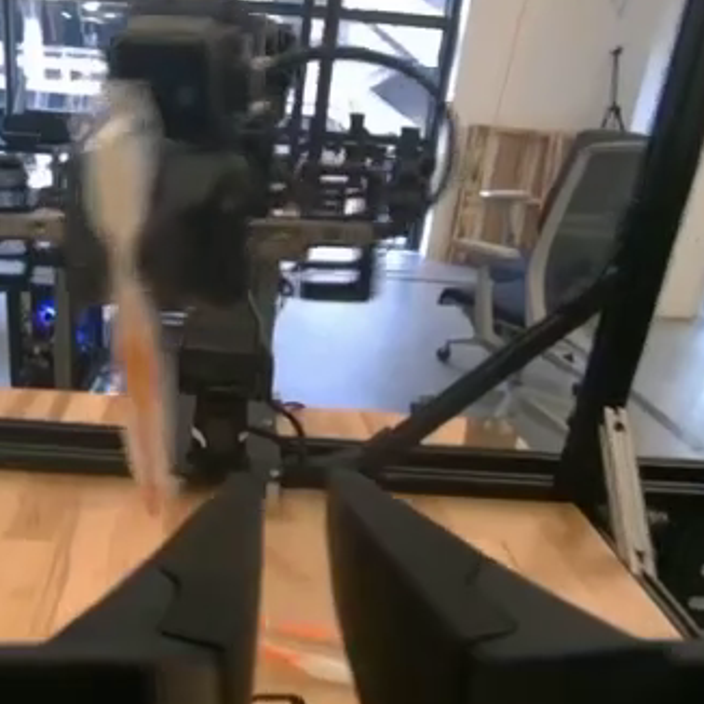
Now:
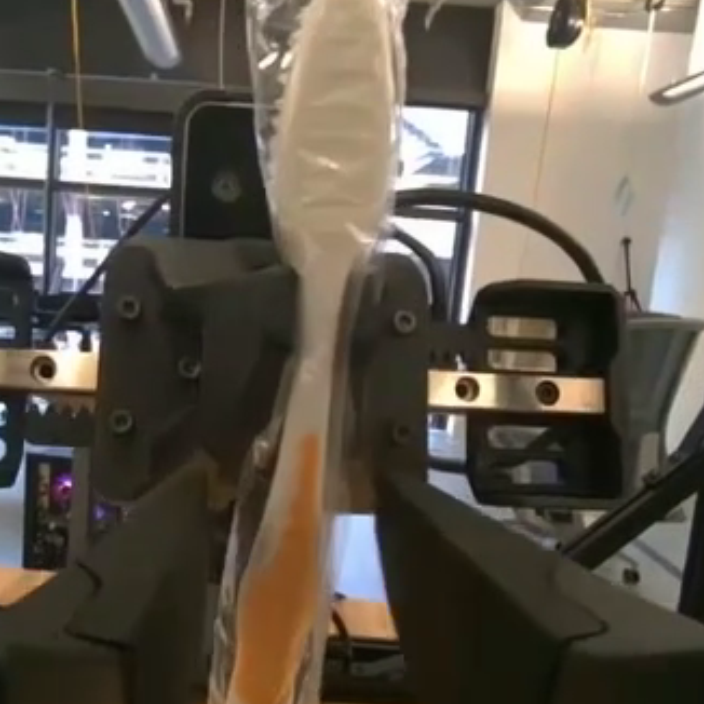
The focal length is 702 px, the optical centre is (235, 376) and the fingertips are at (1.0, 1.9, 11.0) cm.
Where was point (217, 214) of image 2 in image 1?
[174, 116]
